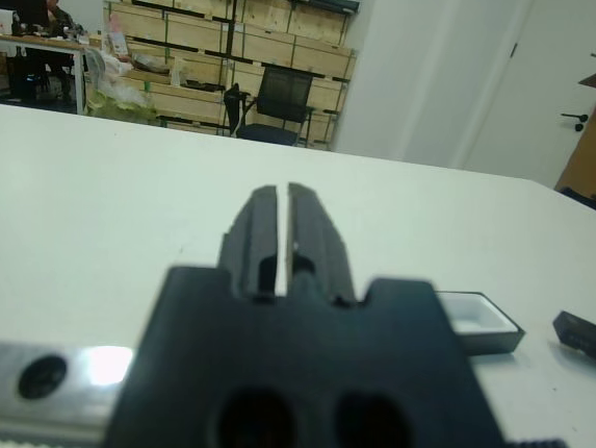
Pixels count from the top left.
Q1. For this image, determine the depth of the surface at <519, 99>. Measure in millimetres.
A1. 2251 mm

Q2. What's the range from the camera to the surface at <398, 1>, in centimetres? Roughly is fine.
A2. 216 cm

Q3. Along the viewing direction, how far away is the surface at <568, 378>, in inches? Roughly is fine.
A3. 8 in

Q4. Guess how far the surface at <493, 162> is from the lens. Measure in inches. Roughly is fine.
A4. 95 in

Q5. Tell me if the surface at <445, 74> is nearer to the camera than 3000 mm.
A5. yes

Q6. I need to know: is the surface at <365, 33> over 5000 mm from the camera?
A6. no

